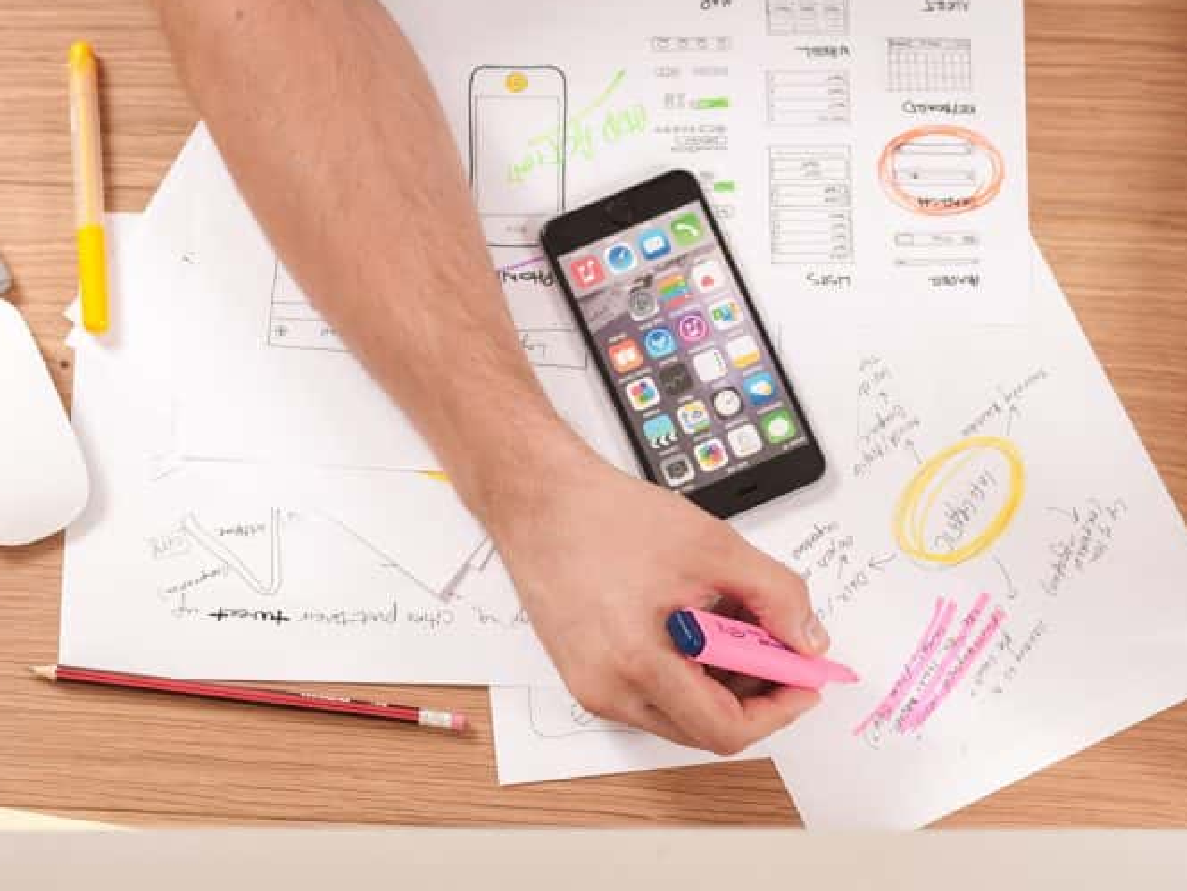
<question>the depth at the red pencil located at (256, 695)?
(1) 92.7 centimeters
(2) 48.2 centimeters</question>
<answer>1</answer>
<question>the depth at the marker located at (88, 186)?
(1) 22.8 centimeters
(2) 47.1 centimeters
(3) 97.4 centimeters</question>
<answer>3</answer>
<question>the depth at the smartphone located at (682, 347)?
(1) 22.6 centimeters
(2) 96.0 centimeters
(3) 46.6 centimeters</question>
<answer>2</answer>
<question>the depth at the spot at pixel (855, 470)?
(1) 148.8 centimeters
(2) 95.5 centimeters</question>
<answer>2</answer>
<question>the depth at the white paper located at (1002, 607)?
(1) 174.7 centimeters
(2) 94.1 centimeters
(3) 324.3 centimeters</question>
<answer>2</answer>
